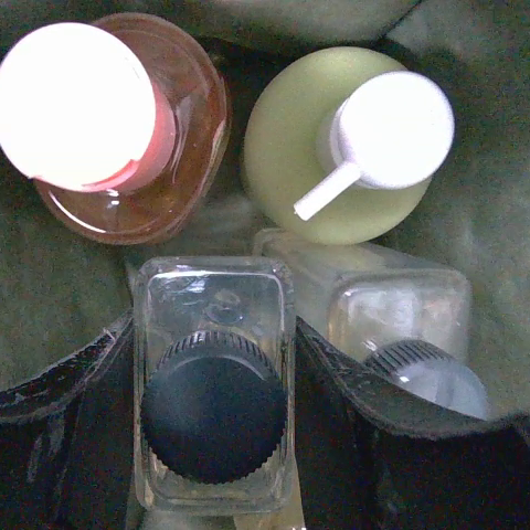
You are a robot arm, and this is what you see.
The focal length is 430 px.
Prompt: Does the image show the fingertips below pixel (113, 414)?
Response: No

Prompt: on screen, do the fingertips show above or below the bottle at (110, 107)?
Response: Below

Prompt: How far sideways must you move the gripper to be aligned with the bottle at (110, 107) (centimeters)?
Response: Left by 2.1 centimetres

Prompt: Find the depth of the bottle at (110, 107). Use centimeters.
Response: 7.8 centimetres

